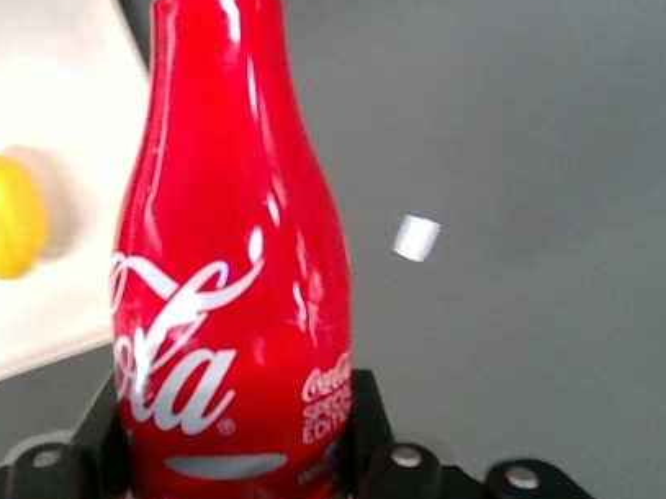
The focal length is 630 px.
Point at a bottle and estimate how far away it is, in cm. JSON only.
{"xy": [228, 272], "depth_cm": 11.2}
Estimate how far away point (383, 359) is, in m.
0.455
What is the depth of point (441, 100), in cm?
40.7
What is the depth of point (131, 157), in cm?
41.1
